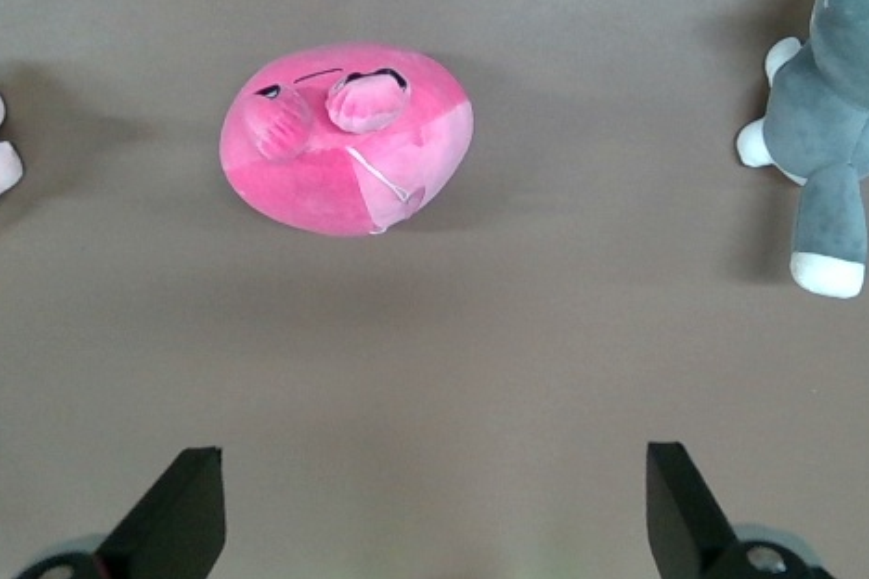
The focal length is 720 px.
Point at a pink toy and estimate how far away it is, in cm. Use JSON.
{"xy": [344, 136], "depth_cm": 47.4}
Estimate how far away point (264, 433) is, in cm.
67.8
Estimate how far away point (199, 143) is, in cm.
63.1
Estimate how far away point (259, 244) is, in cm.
64.6
